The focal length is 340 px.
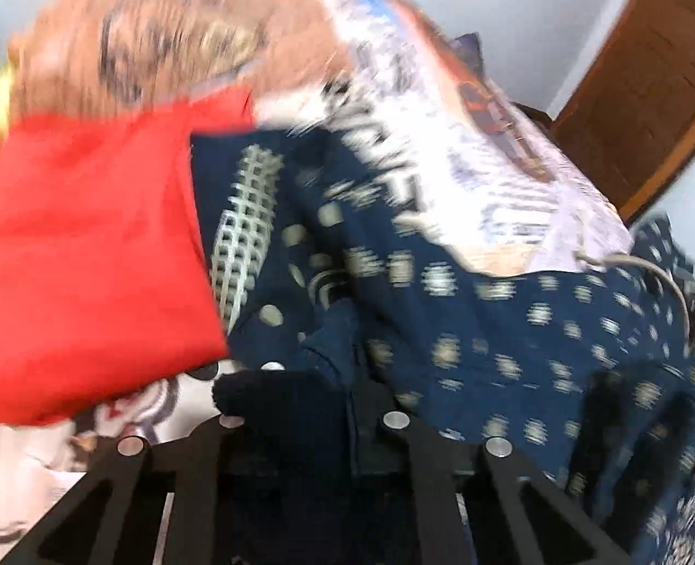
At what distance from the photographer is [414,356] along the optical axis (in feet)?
0.48

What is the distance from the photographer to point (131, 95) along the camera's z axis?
266mm

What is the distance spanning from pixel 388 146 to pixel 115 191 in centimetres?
19.5

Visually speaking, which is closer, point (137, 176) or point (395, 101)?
point (137, 176)

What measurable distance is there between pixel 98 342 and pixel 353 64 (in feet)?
1.10

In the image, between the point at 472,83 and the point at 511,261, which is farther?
the point at 472,83

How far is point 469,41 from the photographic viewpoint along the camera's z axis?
1.09 m

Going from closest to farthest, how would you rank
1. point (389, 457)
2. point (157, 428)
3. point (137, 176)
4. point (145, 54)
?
point (389, 457)
point (157, 428)
point (137, 176)
point (145, 54)

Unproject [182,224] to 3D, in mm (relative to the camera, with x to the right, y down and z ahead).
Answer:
(-97, -34, 177)

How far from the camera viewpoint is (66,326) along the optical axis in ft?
0.43

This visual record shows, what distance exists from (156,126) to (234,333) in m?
0.17

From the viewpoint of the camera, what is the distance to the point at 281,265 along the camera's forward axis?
6.80 inches

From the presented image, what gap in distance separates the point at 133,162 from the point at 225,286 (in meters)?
0.12

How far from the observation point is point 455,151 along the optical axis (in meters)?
0.24

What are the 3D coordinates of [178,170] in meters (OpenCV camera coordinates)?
(-0.108, -0.072, 0.186)

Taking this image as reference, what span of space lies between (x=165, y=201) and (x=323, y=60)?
24.2 centimetres

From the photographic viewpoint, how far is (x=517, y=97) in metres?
1.59

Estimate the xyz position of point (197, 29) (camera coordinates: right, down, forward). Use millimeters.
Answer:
(-174, -309, 289)

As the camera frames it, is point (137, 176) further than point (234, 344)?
Yes

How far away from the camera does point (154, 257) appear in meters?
0.17

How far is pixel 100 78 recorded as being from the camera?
0.23m

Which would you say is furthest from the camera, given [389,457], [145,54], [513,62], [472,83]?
[513,62]

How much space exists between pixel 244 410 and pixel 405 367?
3.15 inches
